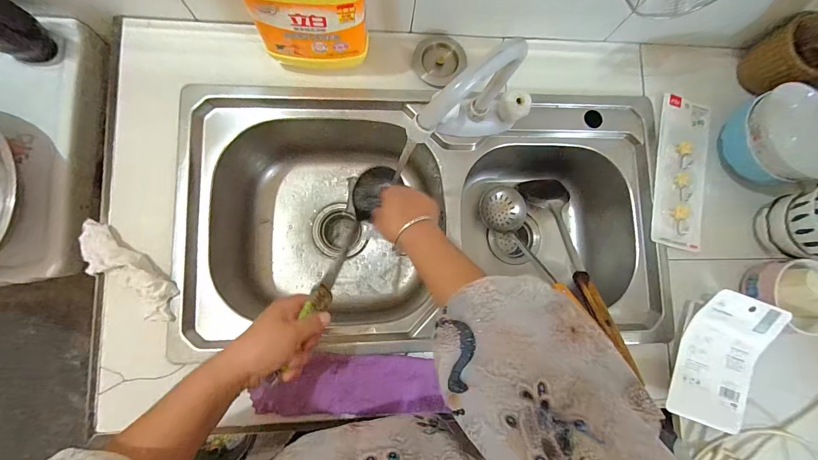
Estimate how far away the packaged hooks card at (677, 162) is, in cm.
57.3
